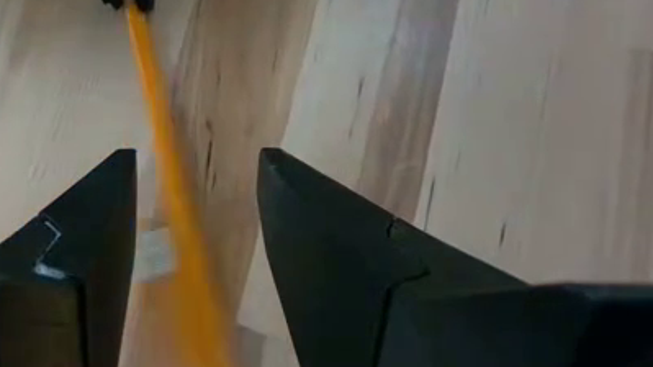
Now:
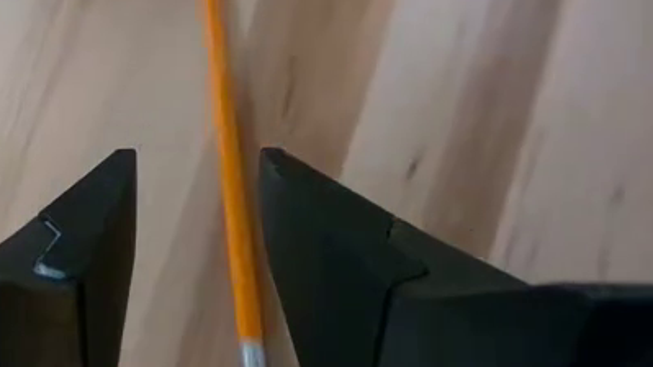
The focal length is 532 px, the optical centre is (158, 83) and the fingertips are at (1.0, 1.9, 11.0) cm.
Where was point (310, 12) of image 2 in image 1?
[227, 68]
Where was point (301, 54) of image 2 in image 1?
[216, 118]
